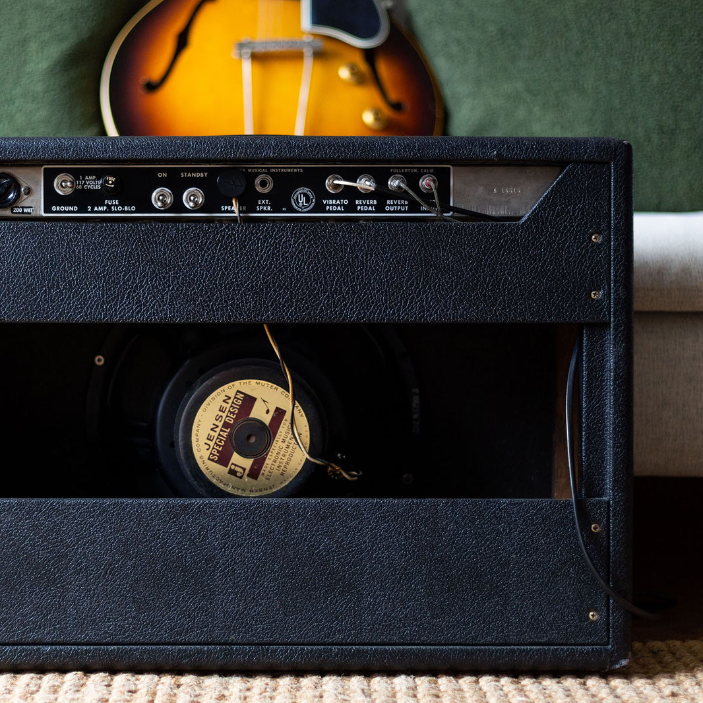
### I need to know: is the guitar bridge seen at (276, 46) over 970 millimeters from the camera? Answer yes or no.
yes

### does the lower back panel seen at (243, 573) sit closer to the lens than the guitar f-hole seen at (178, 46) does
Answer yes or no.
yes

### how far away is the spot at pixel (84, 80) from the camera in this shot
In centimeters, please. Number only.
143

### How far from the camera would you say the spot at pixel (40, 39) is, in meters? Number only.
1.41

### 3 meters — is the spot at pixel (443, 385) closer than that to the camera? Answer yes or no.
yes

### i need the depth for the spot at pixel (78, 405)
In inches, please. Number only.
48

